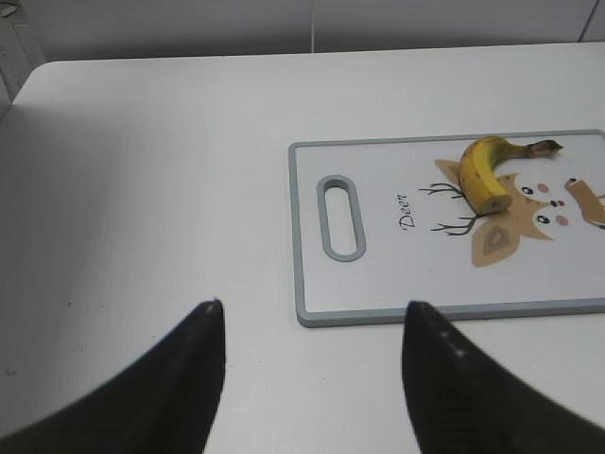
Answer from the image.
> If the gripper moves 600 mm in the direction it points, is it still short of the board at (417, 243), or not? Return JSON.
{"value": false}
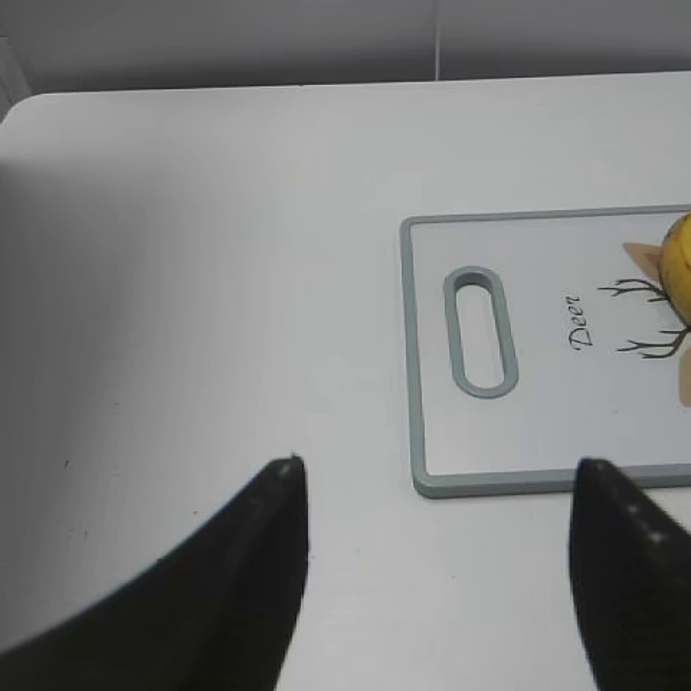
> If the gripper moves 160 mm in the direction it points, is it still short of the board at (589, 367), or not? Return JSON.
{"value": true}
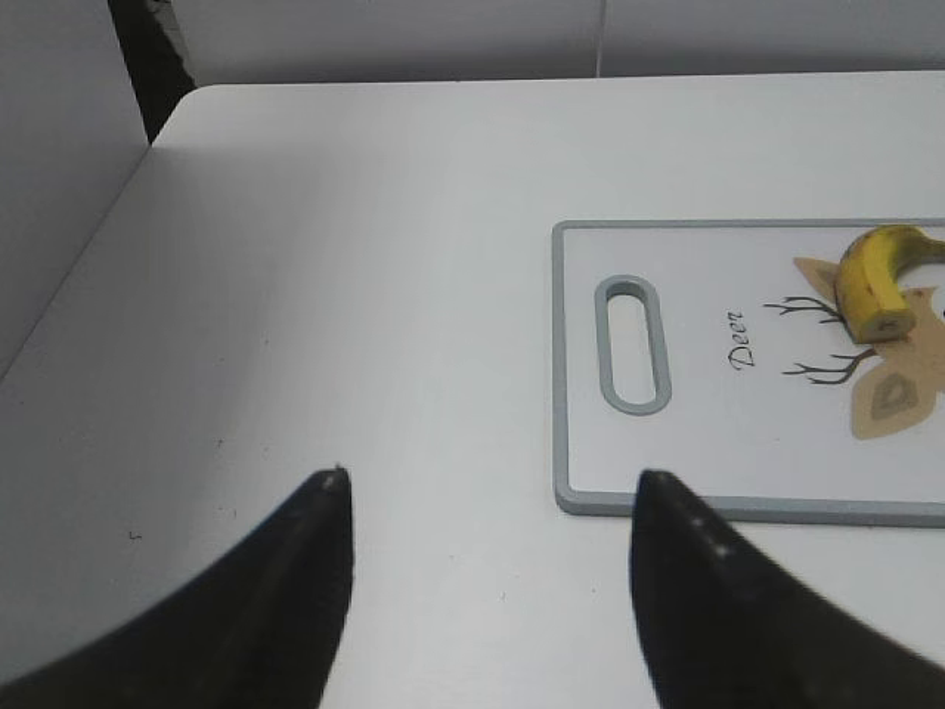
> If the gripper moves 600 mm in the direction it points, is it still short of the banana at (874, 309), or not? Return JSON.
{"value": false}
